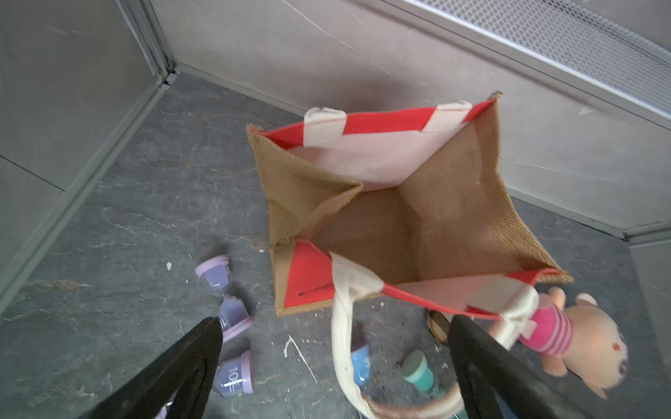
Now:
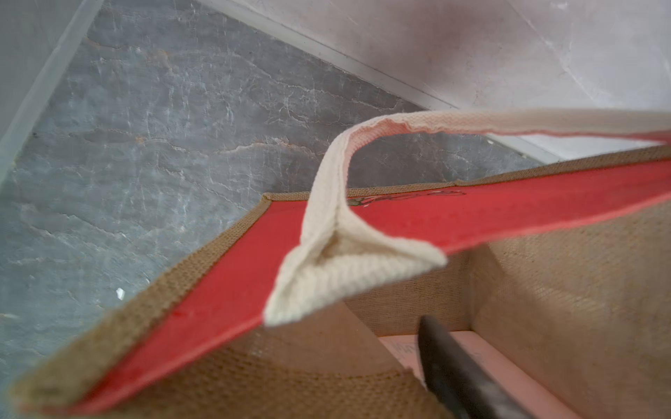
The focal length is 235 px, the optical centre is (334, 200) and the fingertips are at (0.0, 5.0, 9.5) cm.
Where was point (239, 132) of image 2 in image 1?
[253, 159]
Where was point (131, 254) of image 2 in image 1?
[178, 238]
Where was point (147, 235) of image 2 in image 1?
[190, 224]
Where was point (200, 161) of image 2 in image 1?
[228, 177]
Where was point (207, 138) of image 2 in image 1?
[232, 163]
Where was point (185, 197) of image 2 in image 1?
[217, 199]
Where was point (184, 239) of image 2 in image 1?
[216, 227]
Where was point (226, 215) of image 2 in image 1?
[246, 210]
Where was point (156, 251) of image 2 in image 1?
[197, 236]
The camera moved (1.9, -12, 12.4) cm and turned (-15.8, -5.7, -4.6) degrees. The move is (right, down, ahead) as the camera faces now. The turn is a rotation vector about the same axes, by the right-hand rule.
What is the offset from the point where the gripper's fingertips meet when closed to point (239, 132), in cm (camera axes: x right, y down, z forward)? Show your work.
In image 1: (253, 159)
Lens distortion: small
Corrected for the turn = (253, 159) rotated by (15.8, 5.7, 4.6) degrees = (279, 83)
Shift in y = 83 - 132 = -49 px
Pixels from centre = 83 - 200 = -117 px
Depth = (focal length * move down - pixels from centre * move ahead) / shift = (235 * (-12) - (-117) * 12.4) / (-49) = (-2820 - (-1450.8)) / (-49) = -1369.2 / (-49) = 27.9 cm
Right of the camera: about -11.4 cm
Down from the camera: about -7.6 cm
Offset = (right, down, depth) - fingertips = (-11.4, -7.6, 27.9) - (0.0, 5.0, 9.5) = (-11.4, -12.6, 18.4) cm
Would closing now pinch that exact spot? no
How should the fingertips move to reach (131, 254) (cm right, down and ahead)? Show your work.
In image 1: (178, 238)
Lens distortion: small
Corrected for the turn = (178, 238) rotated by (15.8, 5.7, 4.6) degrees = (210, 161)
Shift in y = 161 - 254 = -93 px
Pixels from centre = 161 - 200 = -39 px
Depth = (focal length * move down - pixels from centre * move ahead) / shift = (235 * (-12) - (-39) * 12.4) / (-93) = (-2820 - (-483.6)) / (-93) = -2336.4 / (-93) = 25.1 cm
Right of the camera: about -21.7 cm
Down from the camera: about 5.4 cm
Offset = (right, down, depth) - fingertips = (-21.7, 5.4, 25.1) - (0.0, 5.0, 9.5) = (-21.7, 0.4, 15.6) cm
Would closing now pinch that exact spot? no
